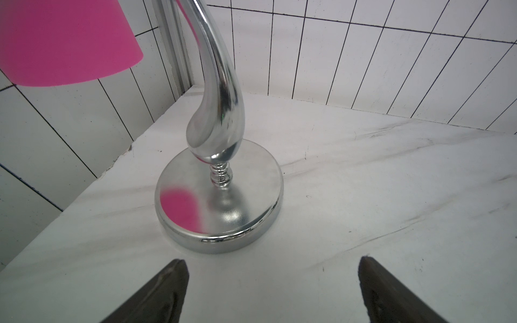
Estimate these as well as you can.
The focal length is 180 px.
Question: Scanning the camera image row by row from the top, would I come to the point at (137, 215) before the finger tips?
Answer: yes

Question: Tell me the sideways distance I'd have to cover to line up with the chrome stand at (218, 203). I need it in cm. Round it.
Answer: 5 cm left

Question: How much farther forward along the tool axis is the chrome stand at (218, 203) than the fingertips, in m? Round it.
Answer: 0.09 m

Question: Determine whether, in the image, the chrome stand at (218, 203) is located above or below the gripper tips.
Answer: above

